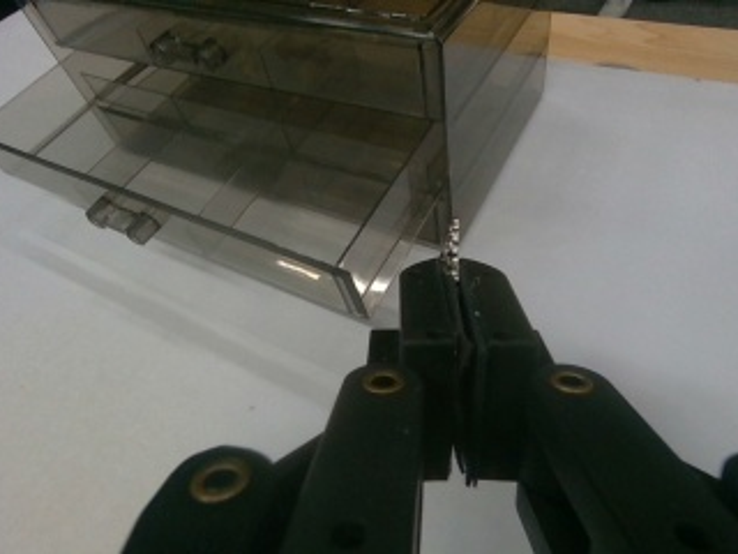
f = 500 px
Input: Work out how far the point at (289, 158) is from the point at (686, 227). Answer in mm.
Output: 187
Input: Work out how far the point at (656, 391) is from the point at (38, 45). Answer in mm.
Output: 555
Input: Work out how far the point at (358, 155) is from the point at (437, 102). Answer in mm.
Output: 53
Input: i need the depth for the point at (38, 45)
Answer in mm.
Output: 466
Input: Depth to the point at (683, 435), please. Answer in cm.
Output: 16.9
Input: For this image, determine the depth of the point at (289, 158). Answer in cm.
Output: 24.3
